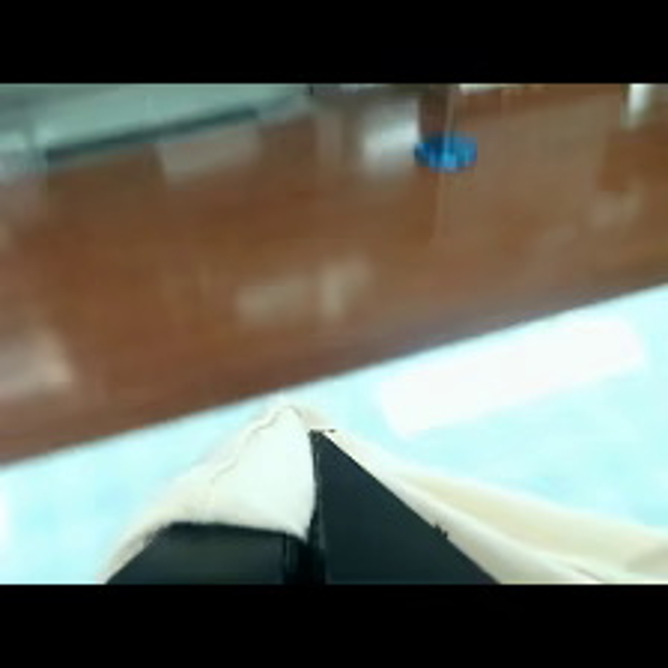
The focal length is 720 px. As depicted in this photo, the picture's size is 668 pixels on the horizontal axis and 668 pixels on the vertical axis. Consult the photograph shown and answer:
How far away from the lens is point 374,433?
80.9 centimetres

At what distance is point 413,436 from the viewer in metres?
0.804

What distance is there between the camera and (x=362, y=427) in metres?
0.814
